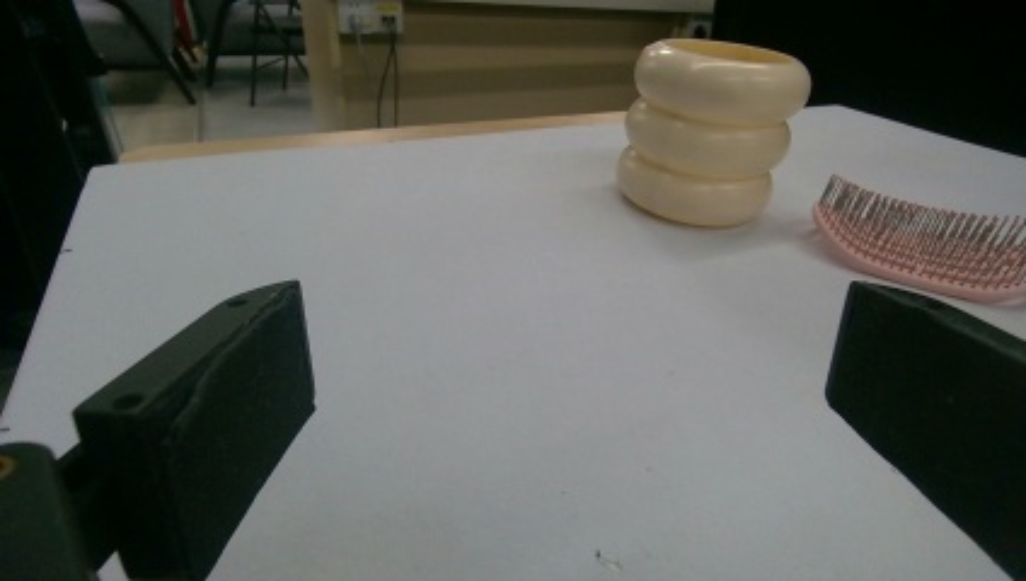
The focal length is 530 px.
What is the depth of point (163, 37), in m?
2.75
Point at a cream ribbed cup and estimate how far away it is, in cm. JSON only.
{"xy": [722, 90], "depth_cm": 28.8}
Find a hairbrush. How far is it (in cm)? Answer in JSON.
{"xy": [942, 250], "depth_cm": 30.9}
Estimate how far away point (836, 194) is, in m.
0.34
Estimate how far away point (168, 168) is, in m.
0.36
